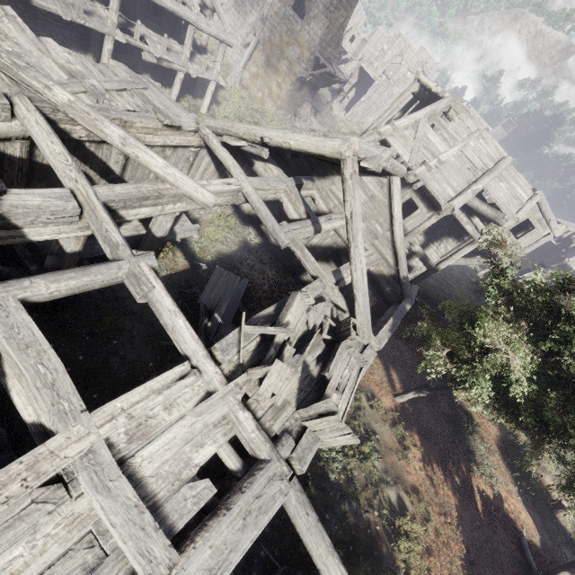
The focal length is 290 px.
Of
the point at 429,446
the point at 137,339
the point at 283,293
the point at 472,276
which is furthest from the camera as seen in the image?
the point at 472,276

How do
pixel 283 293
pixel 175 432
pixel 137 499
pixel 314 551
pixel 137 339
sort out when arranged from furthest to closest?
pixel 283 293 > pixel 137 339 > pixel 314 551 > pixel 175 432 > pixel 137 499

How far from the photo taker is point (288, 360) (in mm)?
6098

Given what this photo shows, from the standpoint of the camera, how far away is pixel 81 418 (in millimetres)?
3861

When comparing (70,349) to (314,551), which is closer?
(314,551)

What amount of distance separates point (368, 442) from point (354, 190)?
8262 mm

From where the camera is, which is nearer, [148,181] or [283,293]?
[148,181]

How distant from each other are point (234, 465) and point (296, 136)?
777cm

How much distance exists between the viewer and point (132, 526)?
11.8 feet

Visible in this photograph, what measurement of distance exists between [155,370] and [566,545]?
56.0ft

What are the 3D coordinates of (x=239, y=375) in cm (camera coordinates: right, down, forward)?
(-89, 165, 535)

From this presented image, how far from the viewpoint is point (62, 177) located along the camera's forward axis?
5594 mm

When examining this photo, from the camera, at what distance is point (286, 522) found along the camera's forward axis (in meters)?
7.38

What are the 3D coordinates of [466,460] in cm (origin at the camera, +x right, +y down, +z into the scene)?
(720, 695, 1155)

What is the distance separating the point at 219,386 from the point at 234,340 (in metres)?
0.99

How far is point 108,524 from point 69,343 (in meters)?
5.99

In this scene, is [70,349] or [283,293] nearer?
[70,349]

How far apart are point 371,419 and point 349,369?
202 inches

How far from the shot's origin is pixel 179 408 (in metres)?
4.75

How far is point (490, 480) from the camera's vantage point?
11.5m

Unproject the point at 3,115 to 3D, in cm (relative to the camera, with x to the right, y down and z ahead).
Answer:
(-559, -338, 565)

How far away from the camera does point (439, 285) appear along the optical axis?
24.5m

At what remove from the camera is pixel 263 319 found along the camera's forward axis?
659 centimetres
